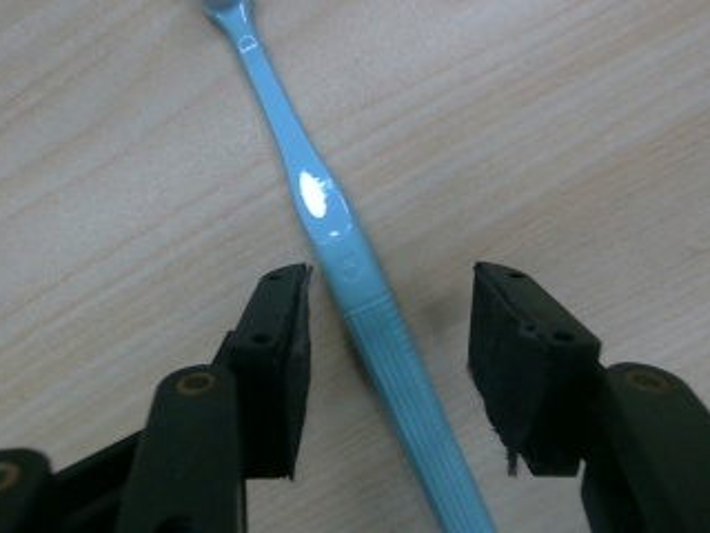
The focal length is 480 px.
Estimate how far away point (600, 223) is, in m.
0.120
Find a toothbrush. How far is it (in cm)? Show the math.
Pixel: (327, 218)
Edges: (326, 275), (371, 254)
Size in pixels = √((371 − 326)² + (275 − 254)²) = 50 px
Physical size ≈ 1.2 cm
Distance = focal length × physical size ÷ size in pixels = 480 × 1.2 ÷ 50 = 11.5 cm
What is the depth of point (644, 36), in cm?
11.7
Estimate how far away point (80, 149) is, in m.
0.114
